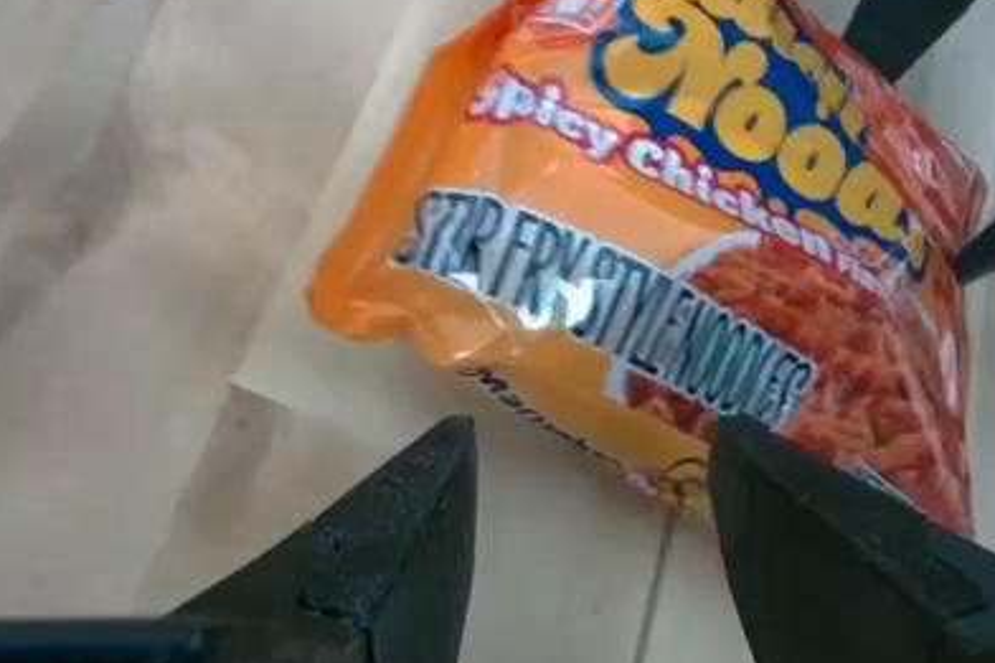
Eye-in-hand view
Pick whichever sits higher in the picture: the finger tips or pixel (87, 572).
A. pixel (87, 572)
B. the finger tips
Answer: B. the finger tips
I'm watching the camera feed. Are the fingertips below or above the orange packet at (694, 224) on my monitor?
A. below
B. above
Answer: A. below
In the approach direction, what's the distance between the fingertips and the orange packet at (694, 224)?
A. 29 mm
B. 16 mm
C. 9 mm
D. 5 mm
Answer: A. 29 mm
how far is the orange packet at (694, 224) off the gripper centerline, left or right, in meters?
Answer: right by 0.017 m
